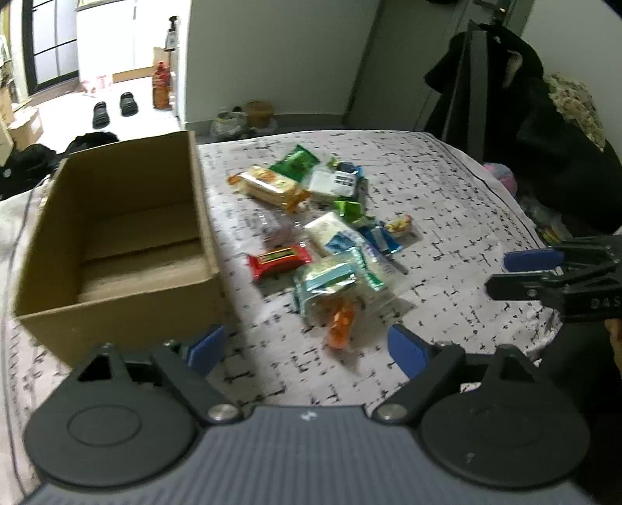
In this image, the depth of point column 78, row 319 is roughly 0.135 m.
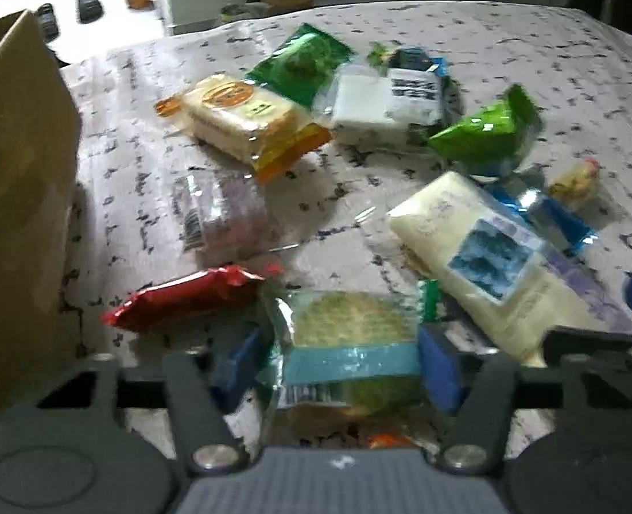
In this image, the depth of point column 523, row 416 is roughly 0.146 m.
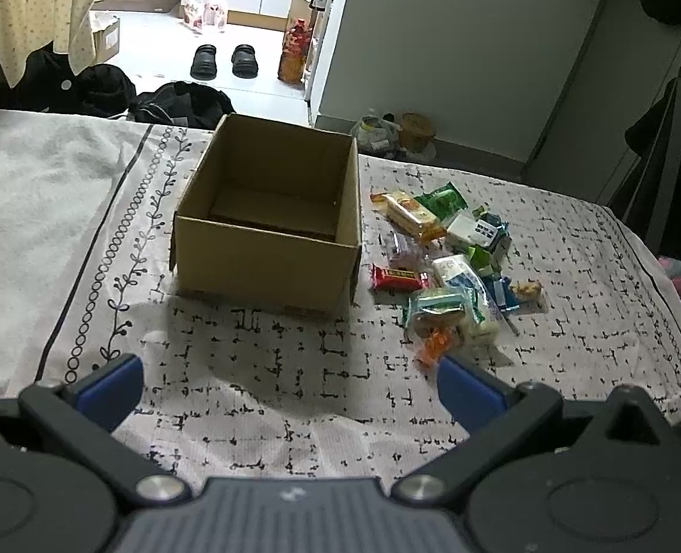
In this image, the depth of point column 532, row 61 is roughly 1.428 m.
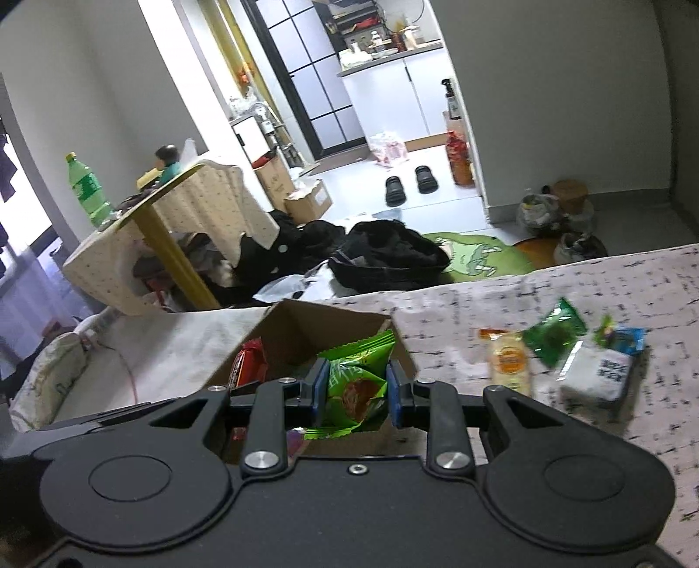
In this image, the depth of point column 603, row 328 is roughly 0.252 m.
